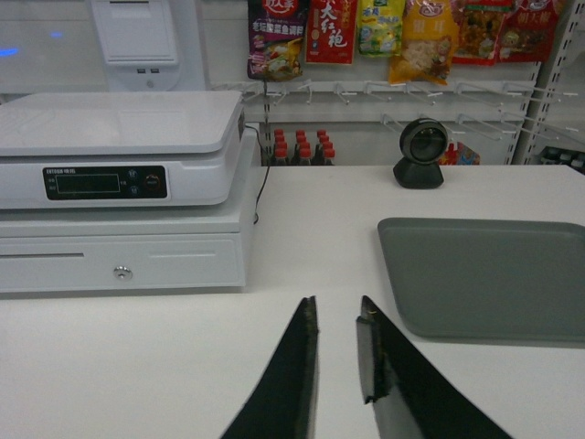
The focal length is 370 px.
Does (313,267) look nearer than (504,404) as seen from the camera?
No

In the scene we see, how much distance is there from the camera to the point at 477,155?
1.051 m

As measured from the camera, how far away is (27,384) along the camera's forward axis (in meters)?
0.356

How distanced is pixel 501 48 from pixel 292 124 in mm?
684

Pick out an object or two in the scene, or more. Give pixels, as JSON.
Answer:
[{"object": "tray", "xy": [494, 273]}]

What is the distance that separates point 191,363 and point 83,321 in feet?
0.496

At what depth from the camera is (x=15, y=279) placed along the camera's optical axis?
1.427 feet

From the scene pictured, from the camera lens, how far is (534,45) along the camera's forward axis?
109.9 centimetres

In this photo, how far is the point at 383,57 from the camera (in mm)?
1144

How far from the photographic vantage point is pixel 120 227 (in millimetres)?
410

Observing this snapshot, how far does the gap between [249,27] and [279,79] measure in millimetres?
163

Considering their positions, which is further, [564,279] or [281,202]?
[281,202]

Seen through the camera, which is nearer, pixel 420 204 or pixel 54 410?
pixel 54 410

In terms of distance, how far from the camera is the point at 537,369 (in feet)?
1.223

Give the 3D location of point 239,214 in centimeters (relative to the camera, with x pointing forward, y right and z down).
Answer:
(43.2, -7.2, -1.4)

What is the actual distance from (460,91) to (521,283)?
2.981 feet

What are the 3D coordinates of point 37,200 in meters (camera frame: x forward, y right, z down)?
(0.393, -0.284, -0.027)

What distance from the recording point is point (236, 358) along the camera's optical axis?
38.2cm
